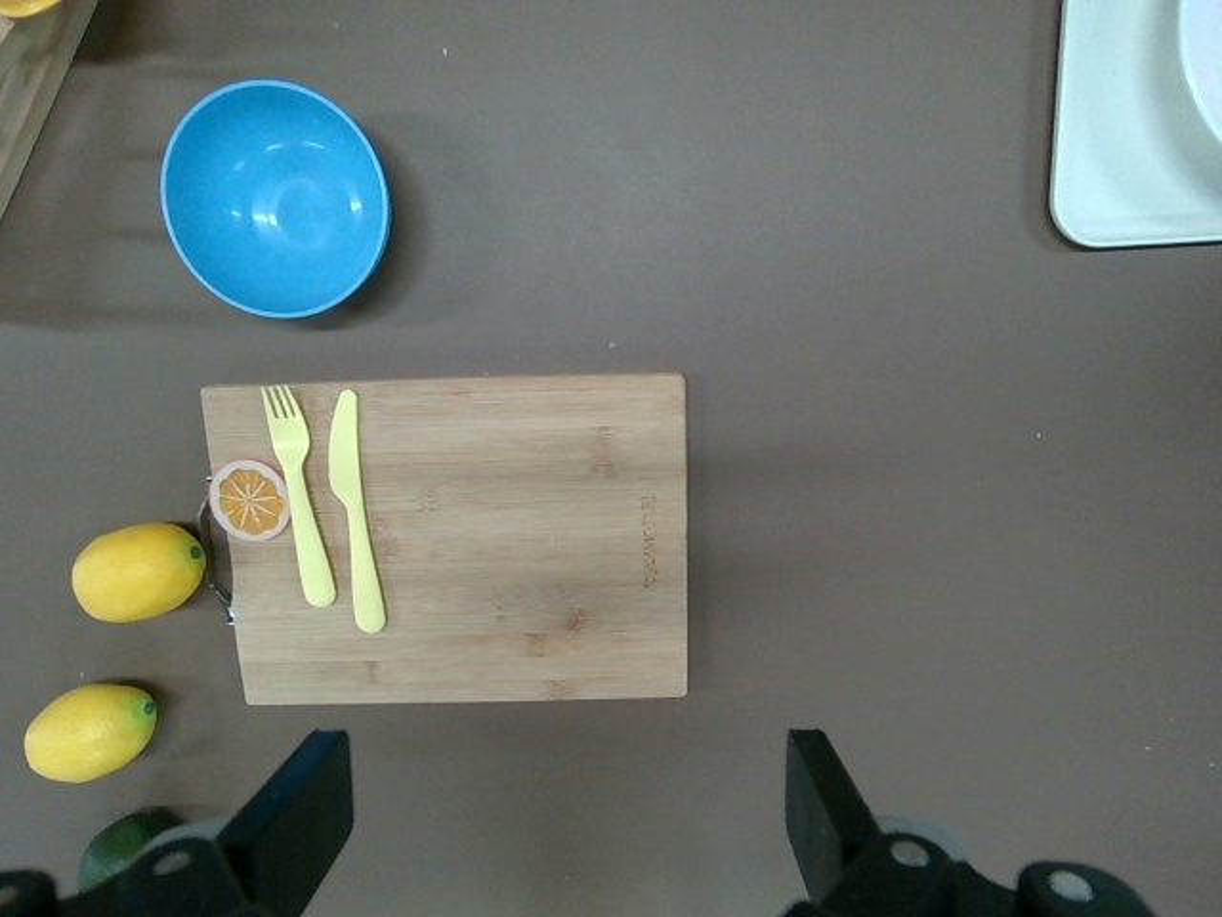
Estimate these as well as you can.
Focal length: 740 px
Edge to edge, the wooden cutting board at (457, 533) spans 0.236m.
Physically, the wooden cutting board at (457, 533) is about 0.346m in length.
